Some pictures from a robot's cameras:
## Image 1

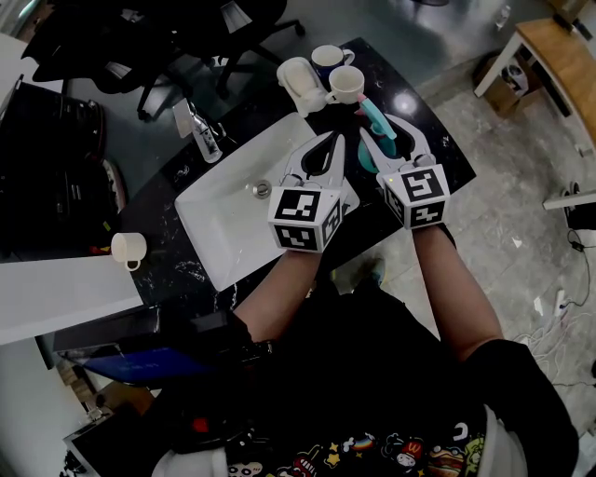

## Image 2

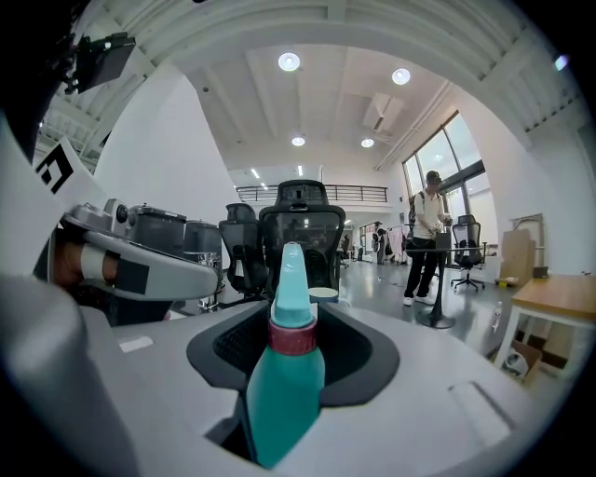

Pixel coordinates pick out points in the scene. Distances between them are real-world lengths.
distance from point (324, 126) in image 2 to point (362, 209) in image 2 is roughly 3.90 metres
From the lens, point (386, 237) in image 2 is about 4.88 metres away.
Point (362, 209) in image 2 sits 5.61 metres from the camera.
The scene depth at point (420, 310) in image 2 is 1.24 metres.
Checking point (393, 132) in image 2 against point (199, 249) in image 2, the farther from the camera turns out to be point (393, 132) in image 2.
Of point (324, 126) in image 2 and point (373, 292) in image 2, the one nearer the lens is point (373, 292) in image 2.
